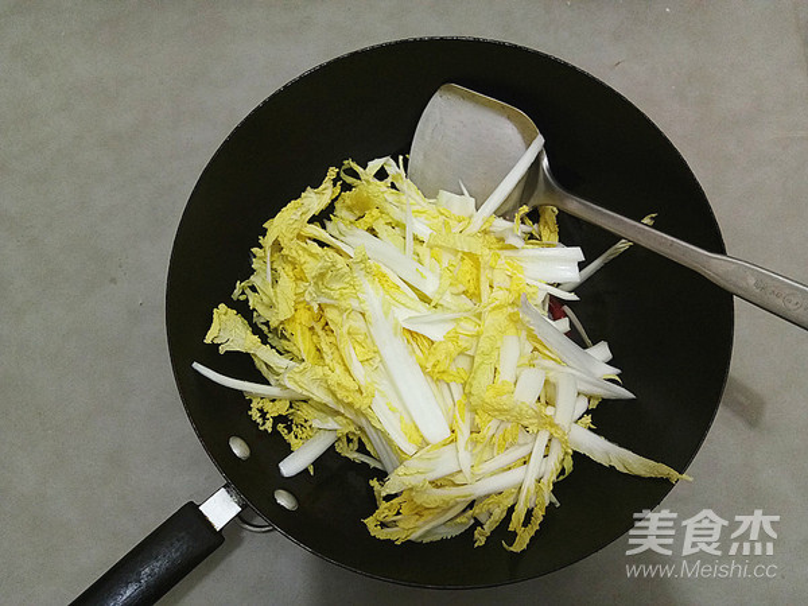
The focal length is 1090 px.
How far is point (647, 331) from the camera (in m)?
0.648
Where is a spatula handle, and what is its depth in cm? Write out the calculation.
Position in the image: (703, 263)
Endpoints: (555, 195), (805, 309)
Apparent size = sqrt((805 - 555)**2 + (309 - 195)**2) = 275 px
Actual size ~ 13.9 cm
Depth = focal length * actual size / apparent size = 1090 * 13.9 / 275 = 55.1 cm
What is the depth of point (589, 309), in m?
0.670
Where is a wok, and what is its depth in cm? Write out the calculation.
Position in the image: (613, 307)
Endpoints: (80, 598), (699, 189)
Apparent size = sqrt((699 - 80)**2 + (598 - 189)**2) = 742 px
Actual size ~ 42.7 cm
Depth = focal length * actual size / apparent size = 1090 * 42.7 / 742 = 62.7 cm
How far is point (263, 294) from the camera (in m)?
0.628
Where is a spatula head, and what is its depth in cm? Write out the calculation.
Position in the image: (467, 144)
Endpoints: (410, 154), (537, 132)
Apparent size = sqrt((537 - 410)**2 + (154 - 132)**2) = 129 px
Actual size ~ 7.6 cm
Depth = focal length * actual size / apparent size = 1090 * 7.6 / 129 = 64.2 cm
